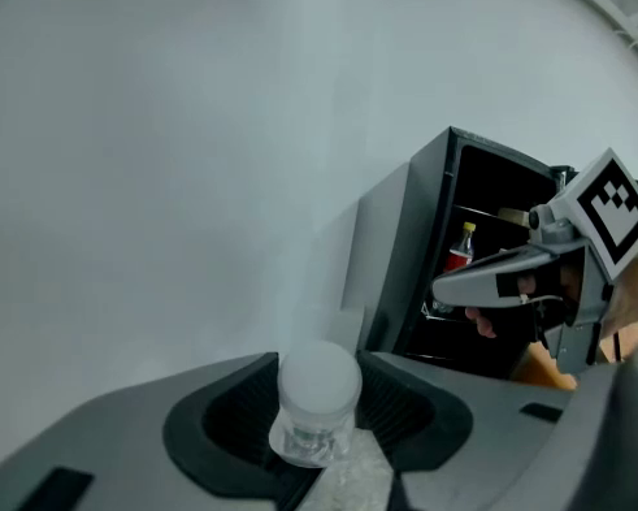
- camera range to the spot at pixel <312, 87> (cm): 45
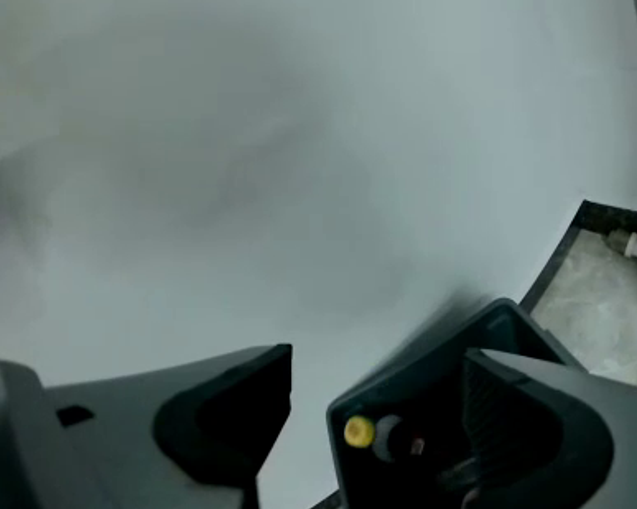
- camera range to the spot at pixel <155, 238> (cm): 18
